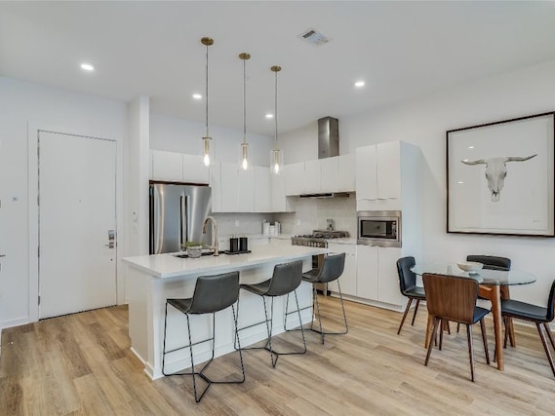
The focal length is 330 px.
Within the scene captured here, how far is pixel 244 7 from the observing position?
103 inches

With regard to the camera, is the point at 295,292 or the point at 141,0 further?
the point at 295,292

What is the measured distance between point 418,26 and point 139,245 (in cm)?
417

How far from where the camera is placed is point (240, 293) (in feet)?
10.6

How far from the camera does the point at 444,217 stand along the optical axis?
14.2ft

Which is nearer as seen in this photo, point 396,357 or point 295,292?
point 396,357

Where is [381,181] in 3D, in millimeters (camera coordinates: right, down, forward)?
(1440, -362, 4432)

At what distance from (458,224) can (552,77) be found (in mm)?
1900

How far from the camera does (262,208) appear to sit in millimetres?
6321

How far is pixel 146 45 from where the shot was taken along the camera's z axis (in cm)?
320

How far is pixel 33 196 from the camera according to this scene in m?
4.10

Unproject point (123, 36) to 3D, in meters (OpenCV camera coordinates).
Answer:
(-1.42, -1.58, 3.05)

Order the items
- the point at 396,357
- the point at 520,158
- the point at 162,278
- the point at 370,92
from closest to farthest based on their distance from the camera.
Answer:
the point at 162,278
the point at 396,357
the point at 520,158
the point at 370,92

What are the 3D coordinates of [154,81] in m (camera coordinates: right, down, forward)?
(-1.50, -1.55, 4.04)

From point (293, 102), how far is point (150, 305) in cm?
342

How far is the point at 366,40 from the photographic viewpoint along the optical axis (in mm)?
3076

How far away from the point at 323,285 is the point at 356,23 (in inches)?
145

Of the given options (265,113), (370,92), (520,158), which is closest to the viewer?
(520,158)

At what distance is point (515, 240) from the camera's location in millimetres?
3731

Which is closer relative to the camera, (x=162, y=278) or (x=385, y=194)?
(x=162, y=278)

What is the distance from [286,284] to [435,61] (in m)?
2.87

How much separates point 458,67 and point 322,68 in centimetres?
155

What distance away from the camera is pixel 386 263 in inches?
172
